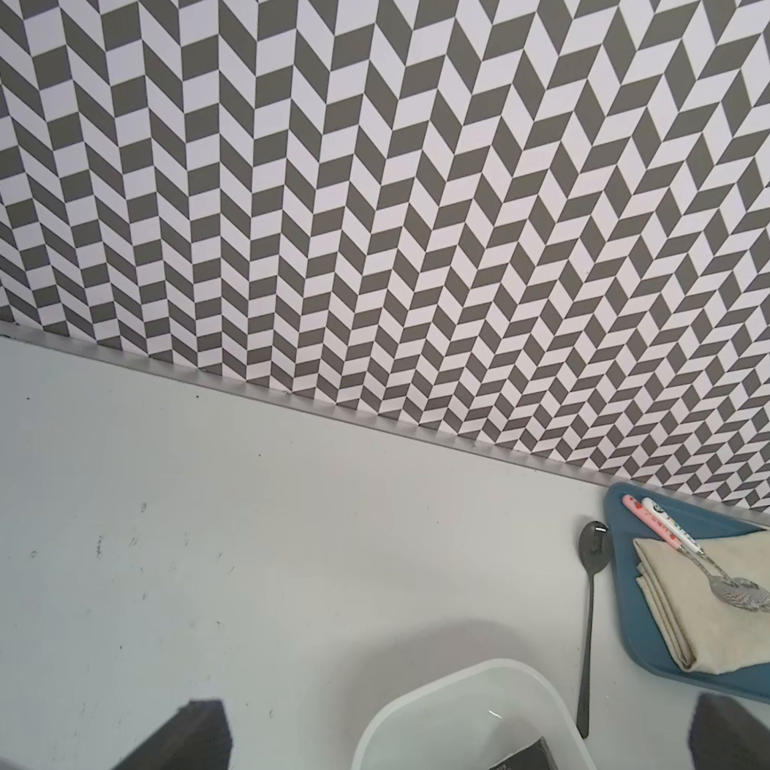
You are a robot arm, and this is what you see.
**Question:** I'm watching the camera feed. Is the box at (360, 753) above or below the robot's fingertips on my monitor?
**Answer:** Below

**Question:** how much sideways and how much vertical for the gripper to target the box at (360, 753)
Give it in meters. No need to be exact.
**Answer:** Left by 0.04 metres, down by 0.23 metres

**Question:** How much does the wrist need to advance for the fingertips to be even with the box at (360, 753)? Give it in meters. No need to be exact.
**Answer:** 0.13 metres

